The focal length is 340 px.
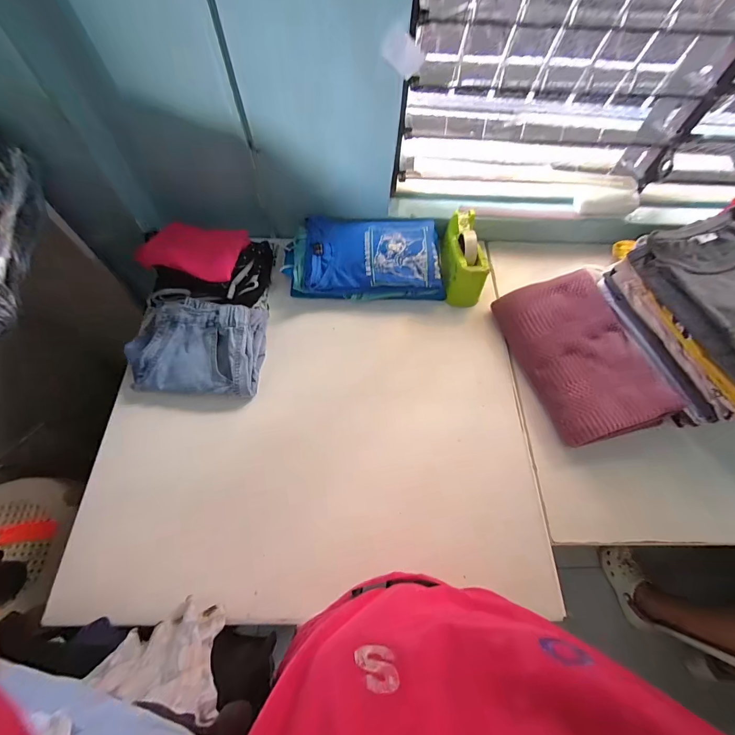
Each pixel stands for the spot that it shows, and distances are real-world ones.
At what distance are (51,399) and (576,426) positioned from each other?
1.660 metres

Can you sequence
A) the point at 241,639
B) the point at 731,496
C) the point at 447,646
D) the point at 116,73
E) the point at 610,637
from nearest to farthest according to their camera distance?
1. the point at 447,646
2. the point at 241,639
3. the point at 116,73
4. the point at 731,496
5. the point at 610,637

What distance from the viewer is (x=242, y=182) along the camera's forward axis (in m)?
0.743

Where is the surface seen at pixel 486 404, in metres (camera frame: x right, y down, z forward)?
(0.255, 0.078, 0.735)

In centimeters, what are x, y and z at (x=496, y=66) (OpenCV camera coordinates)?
(33.0, -77.3, 87.7)

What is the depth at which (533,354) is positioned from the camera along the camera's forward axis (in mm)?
701

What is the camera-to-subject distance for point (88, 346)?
1.344 meters

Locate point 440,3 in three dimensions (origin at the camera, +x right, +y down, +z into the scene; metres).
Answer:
(0.235, -1.185, 1.113)

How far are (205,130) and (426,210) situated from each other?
0.502 m

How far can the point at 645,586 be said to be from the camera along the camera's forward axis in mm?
1053

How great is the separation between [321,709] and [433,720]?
0.065 meters

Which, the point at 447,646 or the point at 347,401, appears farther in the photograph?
the point at 347,401

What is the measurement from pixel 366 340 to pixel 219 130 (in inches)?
20.50

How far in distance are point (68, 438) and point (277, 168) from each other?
1.287 meters

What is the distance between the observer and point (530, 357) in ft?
2.300

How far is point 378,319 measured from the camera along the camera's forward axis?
2.758 feet

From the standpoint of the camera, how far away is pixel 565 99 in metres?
0.919

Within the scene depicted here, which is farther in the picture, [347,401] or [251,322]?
[347,401]

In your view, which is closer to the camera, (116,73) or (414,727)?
(414,727)

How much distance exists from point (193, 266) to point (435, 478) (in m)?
0.696

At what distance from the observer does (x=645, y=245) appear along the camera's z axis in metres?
0.635

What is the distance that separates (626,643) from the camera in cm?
104.1

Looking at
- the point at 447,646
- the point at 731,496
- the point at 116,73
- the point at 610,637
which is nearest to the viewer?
the point at 447,646
